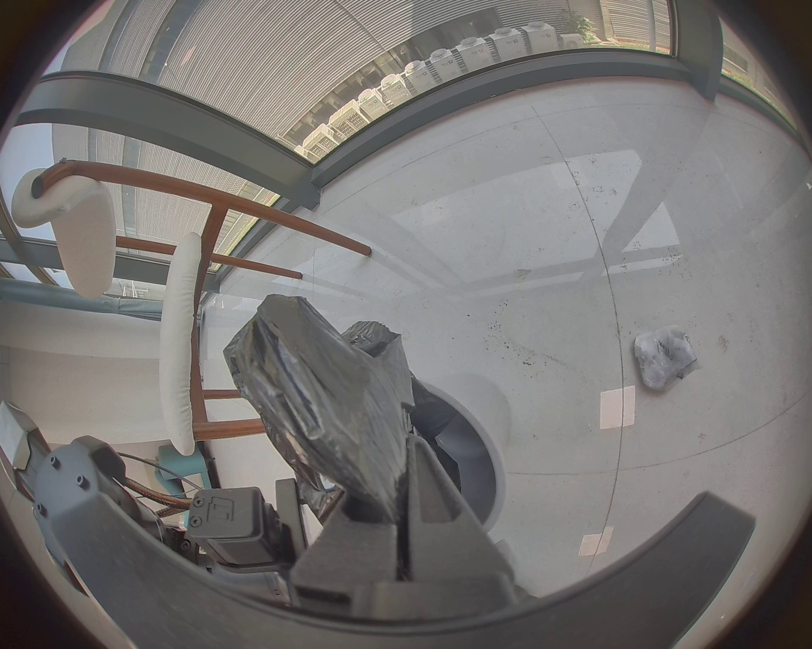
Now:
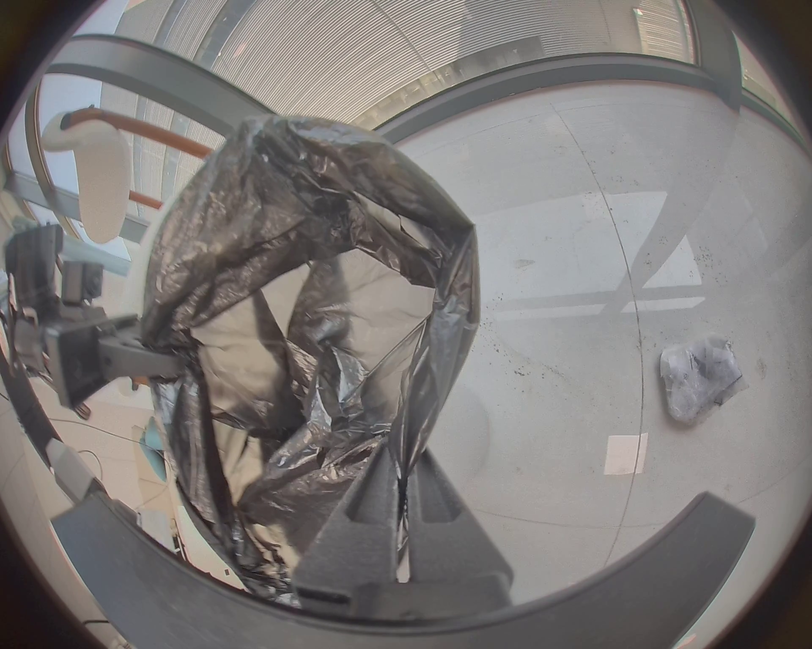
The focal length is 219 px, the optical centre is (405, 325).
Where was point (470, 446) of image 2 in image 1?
[494, 424]
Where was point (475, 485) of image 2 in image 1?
[503, 453]
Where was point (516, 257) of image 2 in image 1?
[515, 268]
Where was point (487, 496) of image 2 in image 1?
[513, 460]
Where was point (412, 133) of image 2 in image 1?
[398, 137]
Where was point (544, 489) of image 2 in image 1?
[556, 447]
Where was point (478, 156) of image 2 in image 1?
[469, 165]
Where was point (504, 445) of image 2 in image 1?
[521, 419]
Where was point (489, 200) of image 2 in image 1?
[486, 213]
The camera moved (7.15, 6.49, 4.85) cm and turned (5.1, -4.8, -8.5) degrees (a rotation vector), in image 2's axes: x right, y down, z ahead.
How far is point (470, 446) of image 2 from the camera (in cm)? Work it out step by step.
Same point in image 1: (494, 424)
Lens distortion: too large to triangulate
Estimated depth ≈ 30.2 cm
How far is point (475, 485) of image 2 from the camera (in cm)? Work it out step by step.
Same point in image 1: (503, 453)
Lens distortion: too large to triangulate
Estimated depth ≈ 28.1 cm
